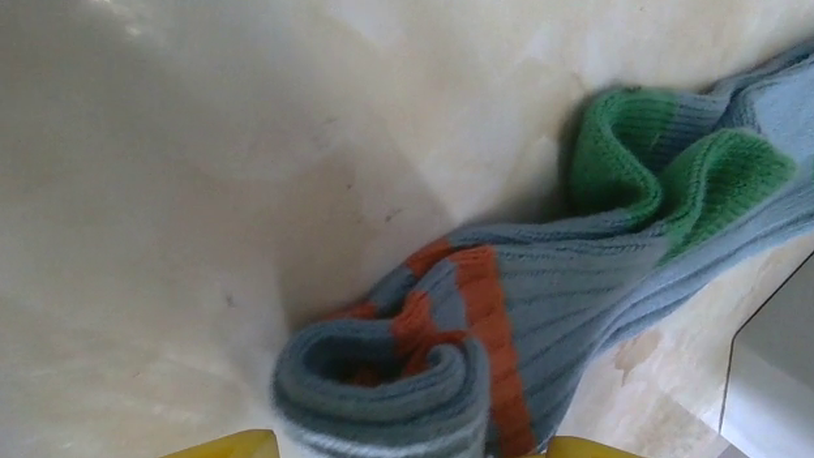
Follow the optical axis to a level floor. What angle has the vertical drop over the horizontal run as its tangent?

Approximately 43 degrees.

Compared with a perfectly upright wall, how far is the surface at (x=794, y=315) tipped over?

Approximately 1 degree.

